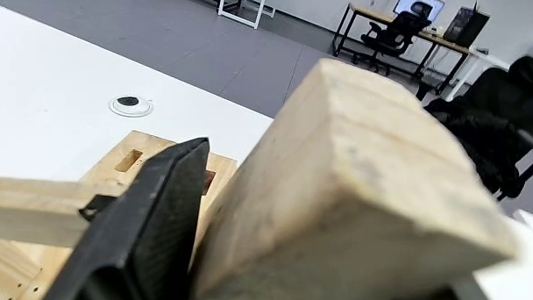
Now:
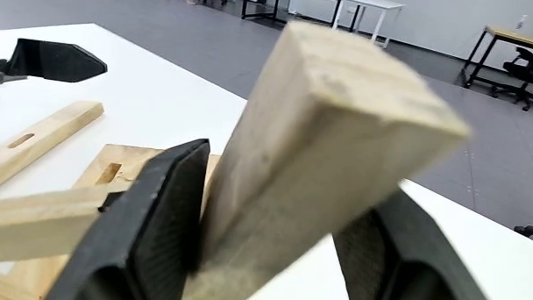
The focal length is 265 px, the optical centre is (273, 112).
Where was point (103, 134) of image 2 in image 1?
out of view
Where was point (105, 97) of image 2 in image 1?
out of view
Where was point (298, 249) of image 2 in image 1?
moved
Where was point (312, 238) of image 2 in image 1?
moved
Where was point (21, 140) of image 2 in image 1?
out of view
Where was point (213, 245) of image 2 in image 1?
on the gripper
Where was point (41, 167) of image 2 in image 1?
out of view
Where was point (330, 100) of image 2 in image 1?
moved
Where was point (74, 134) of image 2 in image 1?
out of view
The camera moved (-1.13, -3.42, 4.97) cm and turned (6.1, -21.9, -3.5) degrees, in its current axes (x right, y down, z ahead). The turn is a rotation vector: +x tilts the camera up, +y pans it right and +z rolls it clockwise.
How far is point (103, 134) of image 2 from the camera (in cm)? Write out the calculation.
In image 1: out of view, so can't triangulate
Estimated depth ≈ 36.7 cm
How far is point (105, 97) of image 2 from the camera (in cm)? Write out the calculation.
In image 1: out of view, so can't triangulate
Estimated depth ≈ 44.0 cm
